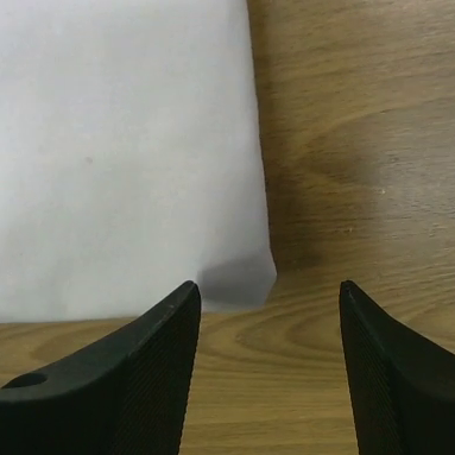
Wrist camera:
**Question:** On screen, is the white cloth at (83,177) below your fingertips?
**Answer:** no

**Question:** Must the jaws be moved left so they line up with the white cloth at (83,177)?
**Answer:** yes

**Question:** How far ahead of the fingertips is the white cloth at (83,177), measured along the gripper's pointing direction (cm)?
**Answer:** 2.6 centimeters

